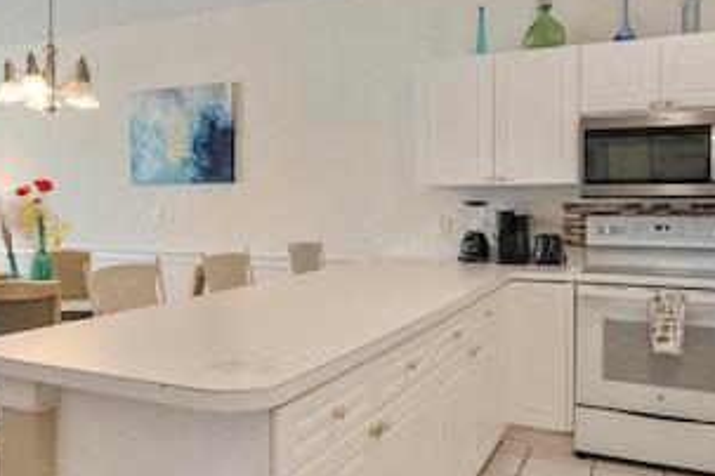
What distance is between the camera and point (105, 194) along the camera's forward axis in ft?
17.5

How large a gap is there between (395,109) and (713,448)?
2.45 meters

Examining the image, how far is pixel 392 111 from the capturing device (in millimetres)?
4321

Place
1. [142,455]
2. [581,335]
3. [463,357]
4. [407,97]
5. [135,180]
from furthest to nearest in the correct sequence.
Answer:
[135,180] > [407,97] > [581,335] > [463,357] > [142,455]

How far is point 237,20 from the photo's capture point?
15.5ft

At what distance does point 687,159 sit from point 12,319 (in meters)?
3.22

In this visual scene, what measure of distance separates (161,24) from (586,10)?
3.03 m

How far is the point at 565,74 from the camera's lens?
3581 mm

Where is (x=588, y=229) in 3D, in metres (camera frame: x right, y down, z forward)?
(1.19, -0.05, 3.74)

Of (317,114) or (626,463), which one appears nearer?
(626,463)

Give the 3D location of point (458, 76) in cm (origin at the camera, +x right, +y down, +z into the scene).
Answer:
(54, -91, 378)

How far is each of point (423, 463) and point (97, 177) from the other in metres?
4.12

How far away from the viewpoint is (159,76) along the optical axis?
16.5 ft

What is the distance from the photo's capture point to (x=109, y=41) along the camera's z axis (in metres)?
5.21

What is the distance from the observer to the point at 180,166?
16.3 feet

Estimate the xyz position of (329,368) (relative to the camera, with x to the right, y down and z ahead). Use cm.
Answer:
(-7, 29, 151)

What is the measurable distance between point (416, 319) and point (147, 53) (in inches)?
155

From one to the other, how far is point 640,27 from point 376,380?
287 cm

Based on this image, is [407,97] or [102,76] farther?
[102,76]

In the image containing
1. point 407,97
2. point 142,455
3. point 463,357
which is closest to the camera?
point 142,455

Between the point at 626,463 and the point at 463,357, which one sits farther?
the point at 626,463

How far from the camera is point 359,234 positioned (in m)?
4.45

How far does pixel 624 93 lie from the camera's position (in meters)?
3.49
